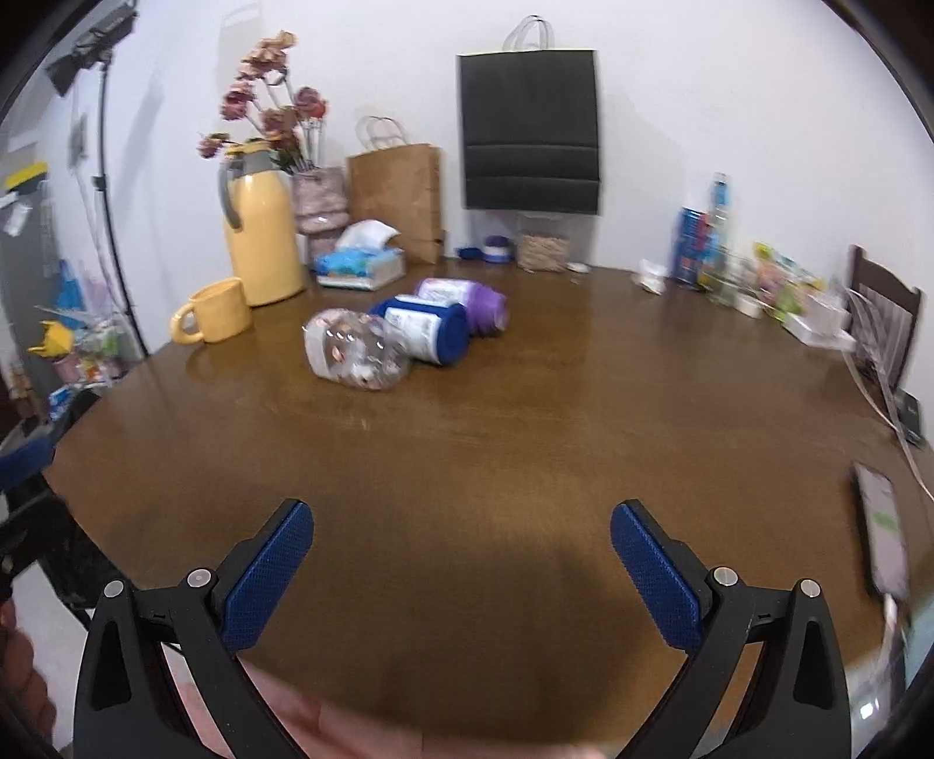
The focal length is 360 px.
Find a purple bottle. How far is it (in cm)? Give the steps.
Location: (488, 317)
Endpoints: (422, 281), (506, 323)
Apparent size = √((506 - 422)² + (323 - 281)²) = 94 px
True size ≈ 11.0 cm
Distance from the camera = focal length · true size / apparent size = 360 · 11.0 / 94 = 42.1 cm
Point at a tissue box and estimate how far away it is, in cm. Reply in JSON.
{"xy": [355, 267], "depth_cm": 56.6}
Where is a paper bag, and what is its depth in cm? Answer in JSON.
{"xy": [394, 183], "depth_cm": 64.2}
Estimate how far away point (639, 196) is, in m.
0.602
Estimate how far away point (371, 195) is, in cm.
67.1
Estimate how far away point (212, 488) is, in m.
0.230
